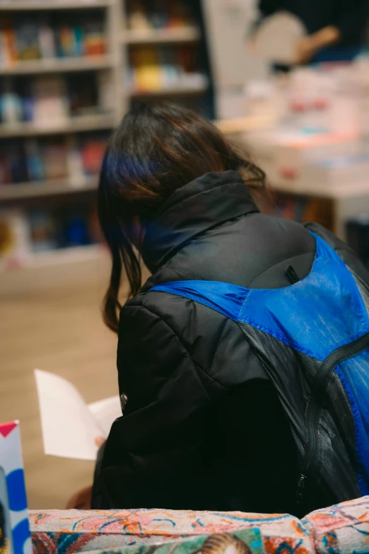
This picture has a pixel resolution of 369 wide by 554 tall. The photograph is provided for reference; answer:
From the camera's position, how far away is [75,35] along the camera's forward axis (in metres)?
3.90

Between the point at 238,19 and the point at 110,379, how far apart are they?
135 inches

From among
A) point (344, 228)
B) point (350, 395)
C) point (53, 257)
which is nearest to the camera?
point (350, 395)

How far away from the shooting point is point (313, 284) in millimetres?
1007

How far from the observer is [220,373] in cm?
91

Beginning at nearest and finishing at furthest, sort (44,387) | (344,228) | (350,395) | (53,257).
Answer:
1. (350,395)
2. (44,387)
3. (344,228)
4. (53,257)

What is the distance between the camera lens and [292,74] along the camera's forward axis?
2760 mm

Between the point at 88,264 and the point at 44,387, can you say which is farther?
the point at 88,264

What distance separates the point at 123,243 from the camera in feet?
3.94

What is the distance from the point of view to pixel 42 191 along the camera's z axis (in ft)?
13.1

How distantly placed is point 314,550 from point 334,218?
192 centimetres

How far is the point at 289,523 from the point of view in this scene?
0.68 meters

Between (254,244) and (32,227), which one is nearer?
(254,244)

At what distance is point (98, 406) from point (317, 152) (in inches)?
61.6

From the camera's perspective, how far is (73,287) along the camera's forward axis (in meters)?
4.08

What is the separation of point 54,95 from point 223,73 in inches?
59.6

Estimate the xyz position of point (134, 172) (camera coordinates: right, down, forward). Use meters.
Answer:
(-0.09, -0.20, 1.11)

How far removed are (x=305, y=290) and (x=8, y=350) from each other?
2.48 m

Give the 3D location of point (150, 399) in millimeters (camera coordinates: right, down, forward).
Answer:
(-55, 200, 950)

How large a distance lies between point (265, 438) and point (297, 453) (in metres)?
0.06

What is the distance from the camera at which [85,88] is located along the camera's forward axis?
409 cm

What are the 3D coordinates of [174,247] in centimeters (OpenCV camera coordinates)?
(-2, -5, 106)

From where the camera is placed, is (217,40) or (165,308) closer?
(165,308)
